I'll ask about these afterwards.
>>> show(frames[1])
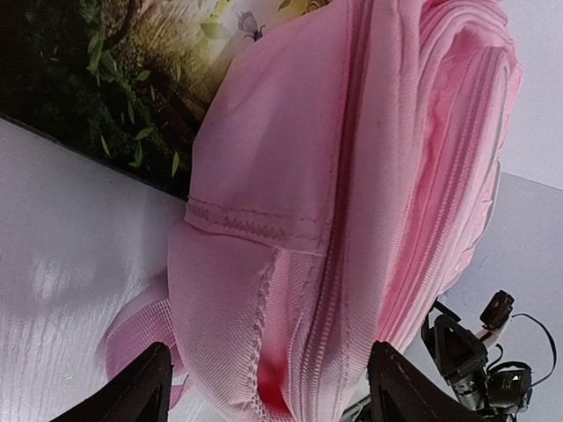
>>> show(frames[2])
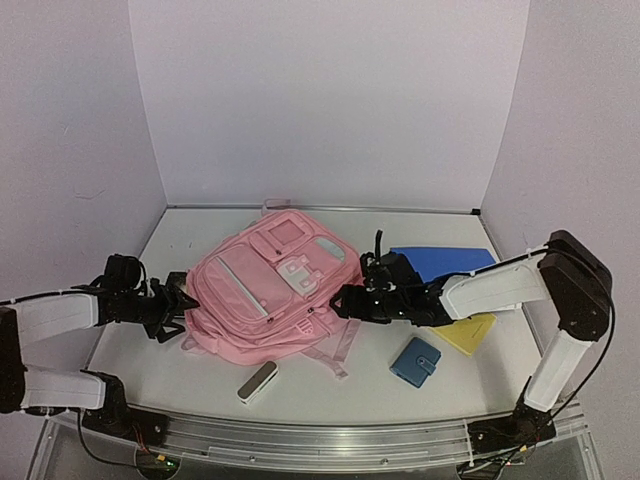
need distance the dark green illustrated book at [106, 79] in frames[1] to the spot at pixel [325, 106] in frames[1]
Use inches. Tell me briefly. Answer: 2.6 inches or so.
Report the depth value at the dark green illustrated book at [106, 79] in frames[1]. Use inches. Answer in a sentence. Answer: I'd estimate 2.9 inches.
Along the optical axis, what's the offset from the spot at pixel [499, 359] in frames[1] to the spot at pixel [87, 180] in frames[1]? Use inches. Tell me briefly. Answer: -20.2 inches, approximately.
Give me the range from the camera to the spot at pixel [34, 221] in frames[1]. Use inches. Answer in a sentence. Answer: I'd estimate 3.1 inches.
